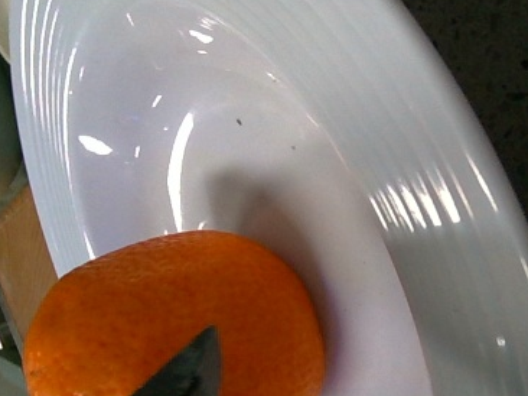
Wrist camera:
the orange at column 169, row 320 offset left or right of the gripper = left 4.5 centimeters
